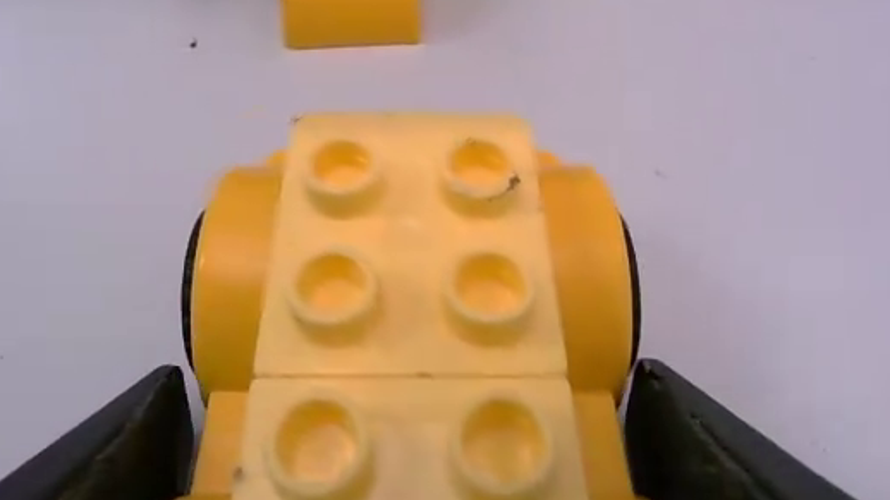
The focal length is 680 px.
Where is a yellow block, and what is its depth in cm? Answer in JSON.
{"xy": [382, 468], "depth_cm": 6.3}
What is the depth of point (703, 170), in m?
0.14
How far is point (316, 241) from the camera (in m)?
0.08
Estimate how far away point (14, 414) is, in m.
0.10
